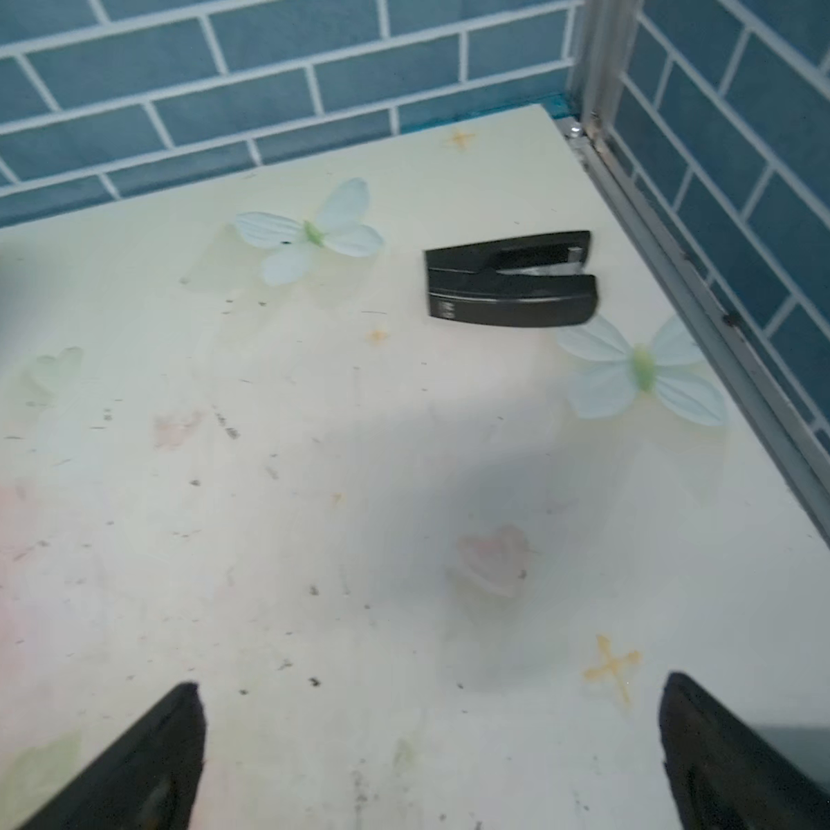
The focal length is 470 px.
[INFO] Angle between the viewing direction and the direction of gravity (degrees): 31
